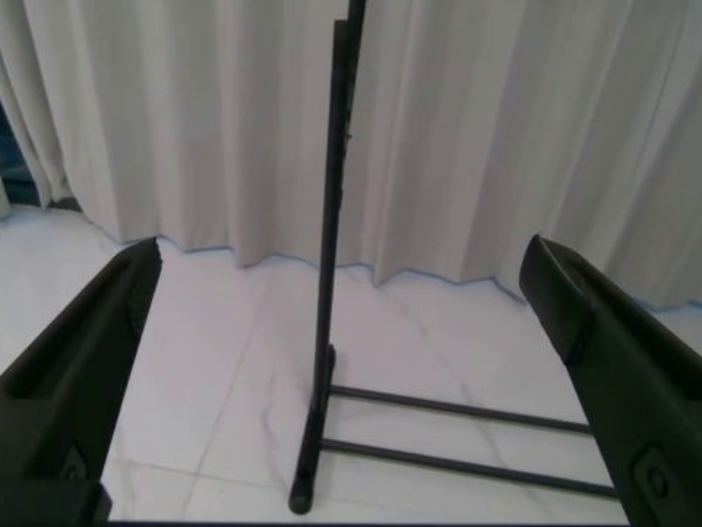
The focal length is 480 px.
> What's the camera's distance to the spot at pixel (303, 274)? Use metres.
1.425 m
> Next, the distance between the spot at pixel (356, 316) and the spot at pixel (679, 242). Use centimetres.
88.0 cm
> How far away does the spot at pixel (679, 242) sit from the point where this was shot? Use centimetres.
134.7 cm
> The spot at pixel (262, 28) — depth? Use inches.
45.4 in
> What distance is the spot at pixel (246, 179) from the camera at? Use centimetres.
131.6 cm
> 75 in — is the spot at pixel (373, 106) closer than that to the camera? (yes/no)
yes
